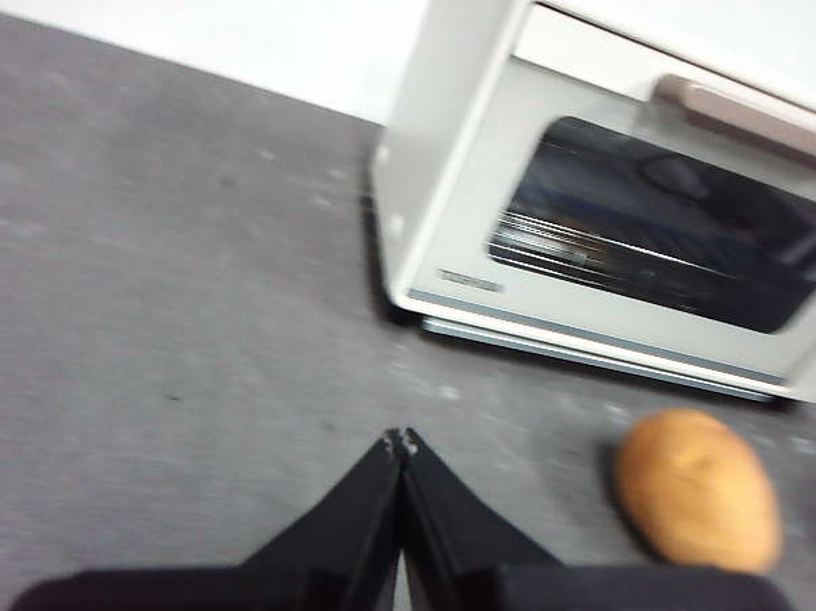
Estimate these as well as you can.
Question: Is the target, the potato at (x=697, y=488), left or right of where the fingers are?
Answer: right

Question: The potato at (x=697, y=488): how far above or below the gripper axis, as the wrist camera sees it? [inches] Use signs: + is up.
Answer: -4.0

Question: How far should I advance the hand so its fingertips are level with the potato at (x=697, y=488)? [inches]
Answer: 5.5

